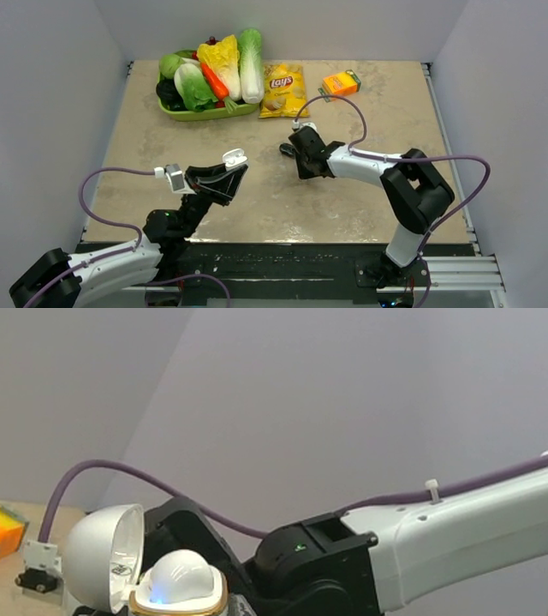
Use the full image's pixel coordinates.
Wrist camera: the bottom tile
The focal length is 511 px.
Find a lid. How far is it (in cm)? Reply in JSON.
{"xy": [99, 556], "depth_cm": 10.9}
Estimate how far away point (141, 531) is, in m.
0.143
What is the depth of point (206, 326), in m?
0.933
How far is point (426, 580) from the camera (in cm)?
31.6
